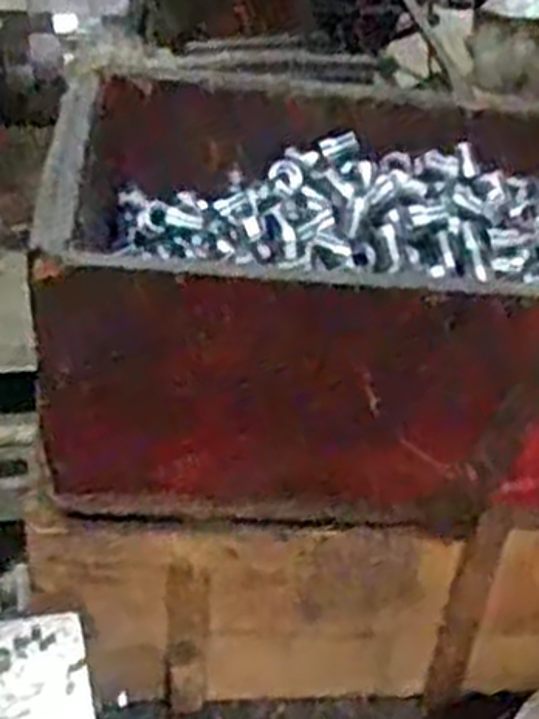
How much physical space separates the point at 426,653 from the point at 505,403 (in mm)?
208

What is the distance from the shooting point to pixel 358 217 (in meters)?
0.67

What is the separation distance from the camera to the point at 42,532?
2.101 ft

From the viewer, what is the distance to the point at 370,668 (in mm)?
728

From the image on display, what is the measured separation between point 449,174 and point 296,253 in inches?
4.52

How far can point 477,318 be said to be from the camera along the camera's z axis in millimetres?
573

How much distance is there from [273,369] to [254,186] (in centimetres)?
16.8

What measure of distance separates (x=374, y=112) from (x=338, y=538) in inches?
10.93

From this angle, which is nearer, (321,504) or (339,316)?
(339,316)

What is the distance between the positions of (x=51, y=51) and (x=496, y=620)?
873 mm

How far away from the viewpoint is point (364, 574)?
0.67 metres

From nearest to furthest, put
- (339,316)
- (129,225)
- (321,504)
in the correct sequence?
(339,316)
(321,504)
(129,225)

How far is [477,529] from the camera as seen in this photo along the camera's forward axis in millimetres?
651

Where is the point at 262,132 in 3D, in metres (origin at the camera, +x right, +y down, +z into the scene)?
(-0.004, -0.145, 0.766)

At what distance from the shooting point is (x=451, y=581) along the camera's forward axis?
67.5cm

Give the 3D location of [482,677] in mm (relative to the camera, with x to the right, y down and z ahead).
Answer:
(140, 209, 732)

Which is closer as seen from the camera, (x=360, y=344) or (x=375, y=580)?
(x=360, y=344)

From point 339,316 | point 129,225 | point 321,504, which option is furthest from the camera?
point 129,225

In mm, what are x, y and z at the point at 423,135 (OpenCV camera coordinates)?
(101, -145, 766)

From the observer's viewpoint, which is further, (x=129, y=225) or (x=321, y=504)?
(x=129, y=225)

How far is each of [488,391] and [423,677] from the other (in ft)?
0.78

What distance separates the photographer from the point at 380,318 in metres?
0.58

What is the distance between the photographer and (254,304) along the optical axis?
1.925ft
